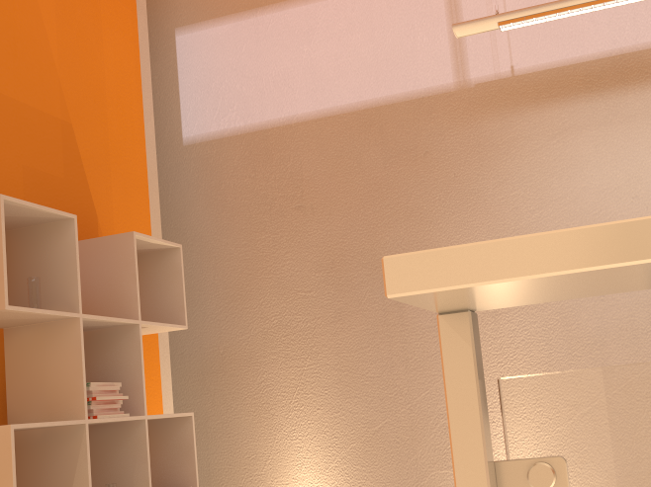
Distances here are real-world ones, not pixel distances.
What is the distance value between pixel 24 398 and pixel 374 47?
104 inches

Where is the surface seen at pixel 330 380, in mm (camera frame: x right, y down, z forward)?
(29, 741, 4704)

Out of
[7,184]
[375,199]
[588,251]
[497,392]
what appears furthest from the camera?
[375,199]

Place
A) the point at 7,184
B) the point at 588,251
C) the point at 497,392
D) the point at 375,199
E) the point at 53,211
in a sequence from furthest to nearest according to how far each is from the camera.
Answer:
the point at 375,199 → the point at 497,392 → the point at 7,184 → the point at 53,211 → the point at 588,251

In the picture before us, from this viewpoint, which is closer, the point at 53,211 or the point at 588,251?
the point at 588,251

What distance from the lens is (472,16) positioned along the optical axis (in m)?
4.71

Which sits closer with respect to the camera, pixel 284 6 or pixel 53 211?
pixel 53 211

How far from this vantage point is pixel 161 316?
416 cm

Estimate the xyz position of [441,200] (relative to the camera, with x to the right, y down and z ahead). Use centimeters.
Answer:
(61, -23, 463)

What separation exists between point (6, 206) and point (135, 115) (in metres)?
1.64

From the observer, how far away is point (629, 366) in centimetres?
71

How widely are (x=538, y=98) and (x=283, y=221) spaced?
1.54 meters

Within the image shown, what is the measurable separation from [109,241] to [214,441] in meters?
1.55

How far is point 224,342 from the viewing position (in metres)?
4.97

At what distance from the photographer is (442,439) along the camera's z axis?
4430 millimetres

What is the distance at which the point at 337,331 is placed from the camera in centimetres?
473

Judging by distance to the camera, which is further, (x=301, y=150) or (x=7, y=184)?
(x=301, y=150)

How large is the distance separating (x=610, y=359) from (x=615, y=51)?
1554mm

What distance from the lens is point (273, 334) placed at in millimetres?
4868

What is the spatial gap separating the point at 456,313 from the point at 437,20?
4276 mm

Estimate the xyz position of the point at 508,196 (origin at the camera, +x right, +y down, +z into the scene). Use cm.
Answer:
(94, -25, 450)

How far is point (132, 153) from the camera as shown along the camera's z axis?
468cm

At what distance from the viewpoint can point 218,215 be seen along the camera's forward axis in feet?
16.8
